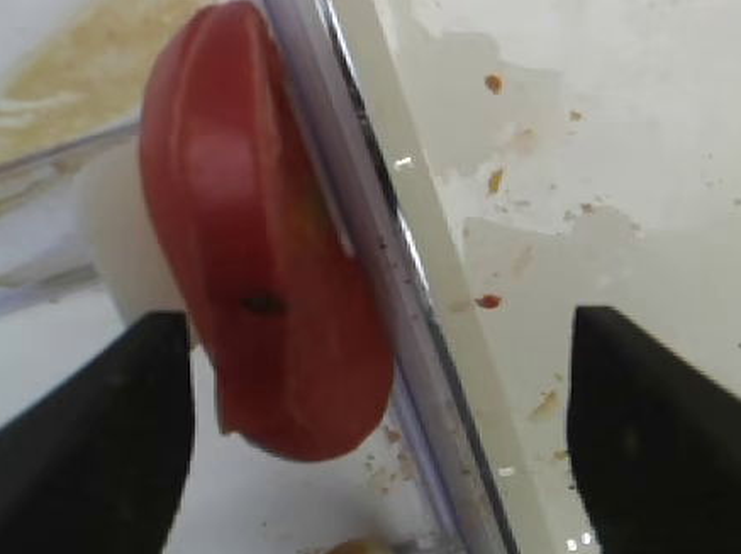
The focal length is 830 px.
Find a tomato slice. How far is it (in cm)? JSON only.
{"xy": [282, 309], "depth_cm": 13.8}
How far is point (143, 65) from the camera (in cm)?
18.9
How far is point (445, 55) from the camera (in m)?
0.19
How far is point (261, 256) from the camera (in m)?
0.13
